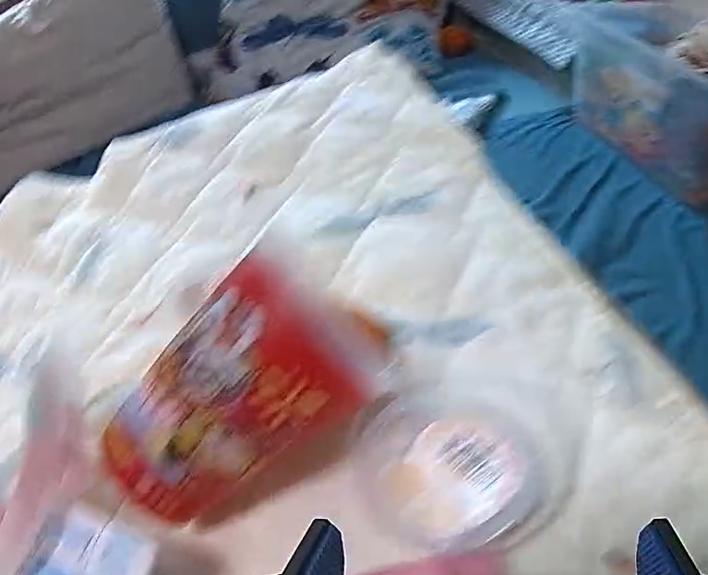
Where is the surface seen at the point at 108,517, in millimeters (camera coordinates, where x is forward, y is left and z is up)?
(194, 100, -82)

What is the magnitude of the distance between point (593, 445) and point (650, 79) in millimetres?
807

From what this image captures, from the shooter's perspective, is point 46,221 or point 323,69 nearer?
point 46,221

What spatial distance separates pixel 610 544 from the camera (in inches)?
7.78

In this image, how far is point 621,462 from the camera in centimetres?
22.3

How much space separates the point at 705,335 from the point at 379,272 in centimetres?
53.4

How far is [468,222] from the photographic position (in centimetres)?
35.9

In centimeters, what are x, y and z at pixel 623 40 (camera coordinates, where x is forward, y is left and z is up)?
(81.5, -41.8, 43.5)

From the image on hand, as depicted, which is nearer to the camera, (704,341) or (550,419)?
(550,419)

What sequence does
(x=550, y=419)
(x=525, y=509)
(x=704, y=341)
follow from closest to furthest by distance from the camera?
1. (x=525, y=509)
2. (x=550, y=419)
3. (x=704, y=341)

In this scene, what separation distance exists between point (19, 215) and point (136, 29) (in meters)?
1.019

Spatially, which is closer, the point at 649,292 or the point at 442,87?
the point at 649,292

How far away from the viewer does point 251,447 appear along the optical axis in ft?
0.658

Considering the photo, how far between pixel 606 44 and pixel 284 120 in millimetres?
698

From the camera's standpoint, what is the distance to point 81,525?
0.192 m

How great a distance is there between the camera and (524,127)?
1053 mm

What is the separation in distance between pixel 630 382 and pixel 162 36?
4.558 feet

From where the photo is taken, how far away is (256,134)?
46.6cm

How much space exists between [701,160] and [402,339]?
2.443 feet

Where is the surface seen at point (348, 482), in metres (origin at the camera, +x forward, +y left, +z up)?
(0.239, 0.004, -0.084)

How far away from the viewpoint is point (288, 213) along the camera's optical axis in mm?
390

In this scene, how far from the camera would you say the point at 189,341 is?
0.673 ft

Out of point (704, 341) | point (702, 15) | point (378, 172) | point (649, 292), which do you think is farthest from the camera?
point (702, 15)
